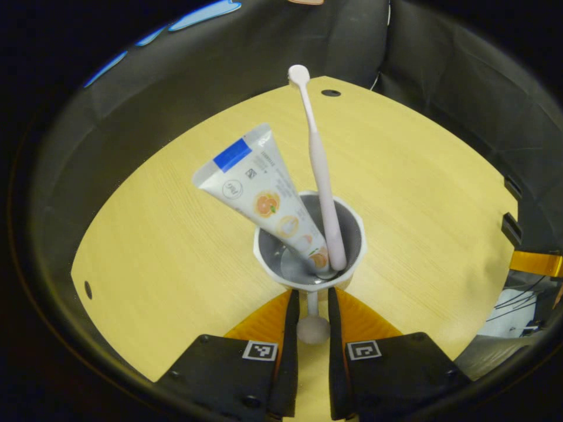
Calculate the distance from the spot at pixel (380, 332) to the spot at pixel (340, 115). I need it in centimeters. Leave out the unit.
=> 49.4
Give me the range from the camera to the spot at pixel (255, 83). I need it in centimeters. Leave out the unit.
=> 42.1
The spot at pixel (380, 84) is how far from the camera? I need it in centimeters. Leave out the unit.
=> 53.7
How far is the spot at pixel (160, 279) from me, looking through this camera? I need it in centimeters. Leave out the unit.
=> 26.2
